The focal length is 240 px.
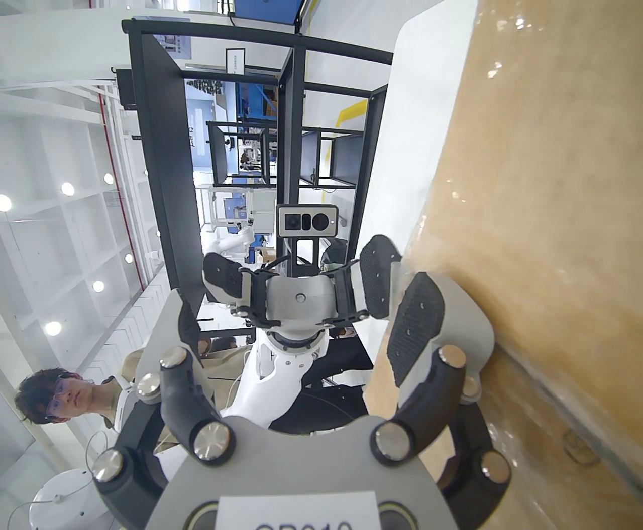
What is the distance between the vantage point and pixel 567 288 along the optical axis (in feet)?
0.219

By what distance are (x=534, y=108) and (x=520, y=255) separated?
1.84 inches

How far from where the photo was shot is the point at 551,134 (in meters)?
0.067

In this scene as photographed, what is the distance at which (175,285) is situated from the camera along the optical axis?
615mm

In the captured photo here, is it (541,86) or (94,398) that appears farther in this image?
(94,398)

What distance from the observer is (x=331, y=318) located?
19.9 cm

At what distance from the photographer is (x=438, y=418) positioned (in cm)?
6.0

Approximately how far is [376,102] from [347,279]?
30.13 inches

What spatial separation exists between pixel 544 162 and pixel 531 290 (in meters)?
0.040

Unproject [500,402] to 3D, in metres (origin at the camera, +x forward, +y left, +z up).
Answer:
(0.087, -0.068, -0.054)

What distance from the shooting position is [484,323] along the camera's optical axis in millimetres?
78

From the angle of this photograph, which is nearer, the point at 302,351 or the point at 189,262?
the point at 302,351

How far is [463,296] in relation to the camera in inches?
3.38

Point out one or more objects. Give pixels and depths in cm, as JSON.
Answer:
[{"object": "box", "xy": [543, 201], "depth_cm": 7.1}]

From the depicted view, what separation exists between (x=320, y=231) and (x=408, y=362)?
0.182m

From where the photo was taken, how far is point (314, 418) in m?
0.804

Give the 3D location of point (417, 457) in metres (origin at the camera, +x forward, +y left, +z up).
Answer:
(0.053, -0.022, -0.045)

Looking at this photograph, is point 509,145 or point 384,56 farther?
point 384,56
